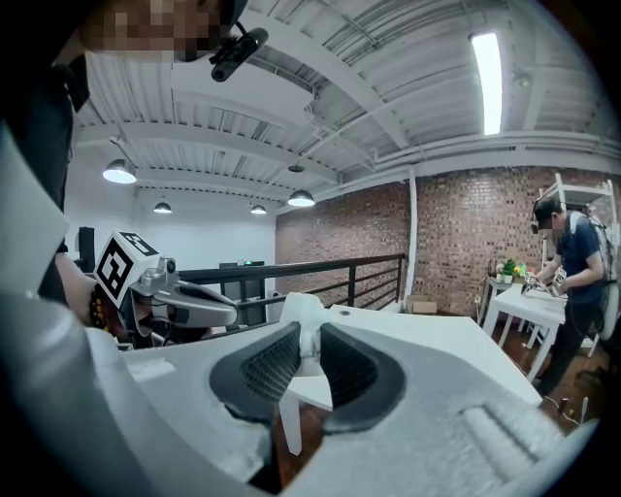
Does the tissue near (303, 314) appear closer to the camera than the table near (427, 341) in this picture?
Yes.
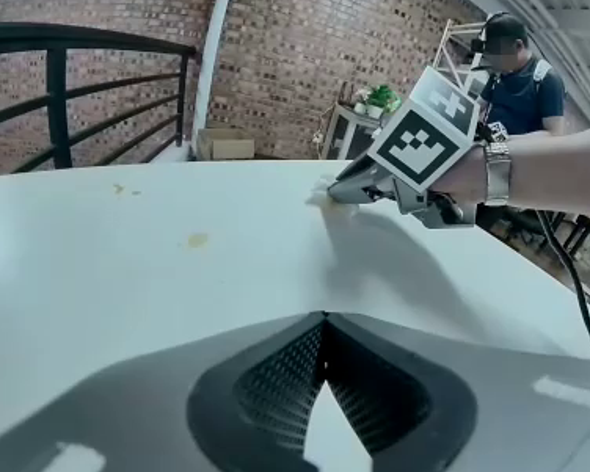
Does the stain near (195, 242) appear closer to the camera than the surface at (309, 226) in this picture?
Yes.
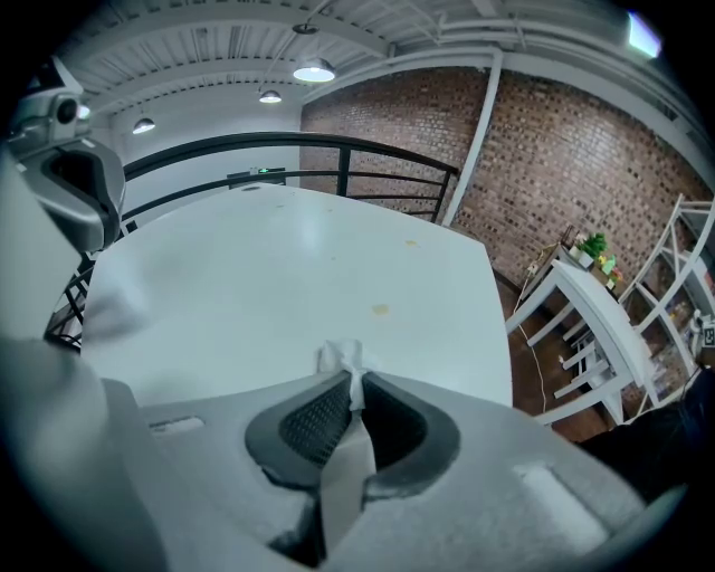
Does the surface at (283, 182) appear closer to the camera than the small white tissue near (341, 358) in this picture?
No.
